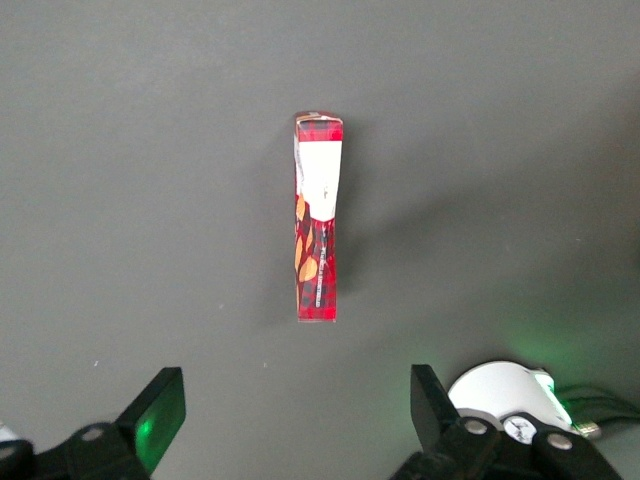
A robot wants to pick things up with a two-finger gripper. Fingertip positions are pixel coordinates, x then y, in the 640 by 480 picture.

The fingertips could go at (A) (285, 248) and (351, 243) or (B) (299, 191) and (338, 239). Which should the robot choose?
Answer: A

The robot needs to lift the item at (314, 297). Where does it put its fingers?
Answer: [[296, 223], [342, 223]]

